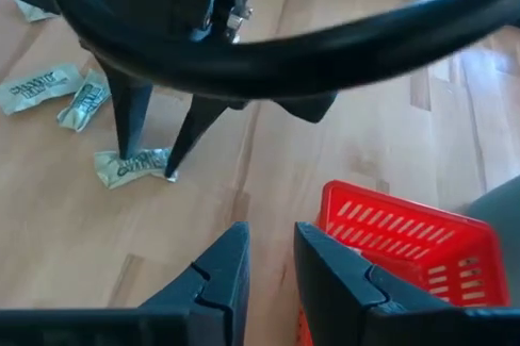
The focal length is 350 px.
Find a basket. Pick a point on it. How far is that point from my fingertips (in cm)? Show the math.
Where the fingertips would meet: at (280, 240), depth ≈ 10.9 cm
Basket: at (408, 242), depth ≈ 23.0 cm
Forward = object depth − fingertip depth = 23.0 − 10.9 = 12.1 cm
Right of the fingertips ≈ 9.8 cm
Down from the fingertips ≈ 2.2 cm
Distance = √(forward² + right² + down²) = √(12.1² + 9.8² + 2.2²) = 15.7 cm
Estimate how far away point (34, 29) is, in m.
0.277
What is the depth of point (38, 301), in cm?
19.2
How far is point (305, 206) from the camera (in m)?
0.256
